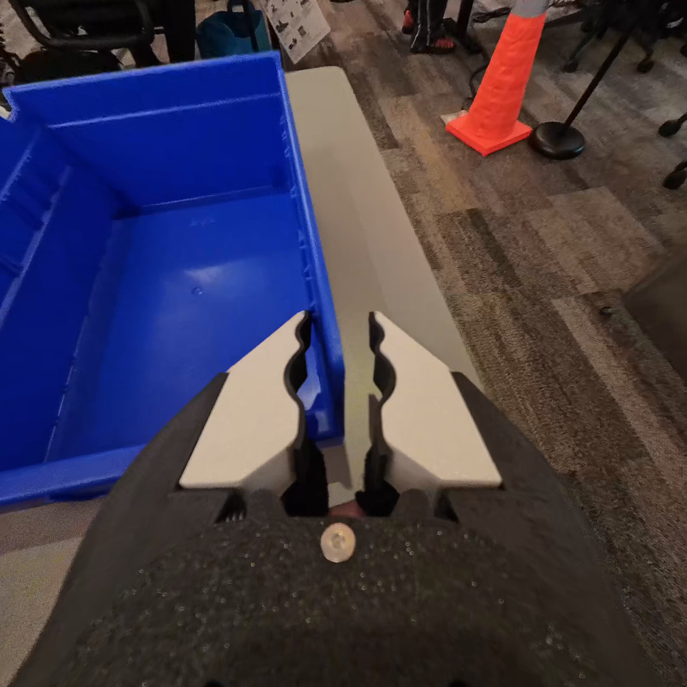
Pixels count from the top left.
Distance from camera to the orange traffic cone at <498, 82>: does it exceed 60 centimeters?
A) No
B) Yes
B
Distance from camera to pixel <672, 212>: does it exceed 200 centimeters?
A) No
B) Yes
A
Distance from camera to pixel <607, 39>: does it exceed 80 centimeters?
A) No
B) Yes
B
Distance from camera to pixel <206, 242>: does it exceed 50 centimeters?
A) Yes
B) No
B
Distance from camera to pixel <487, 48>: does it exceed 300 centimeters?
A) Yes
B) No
B
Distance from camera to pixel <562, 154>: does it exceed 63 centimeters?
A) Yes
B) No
A
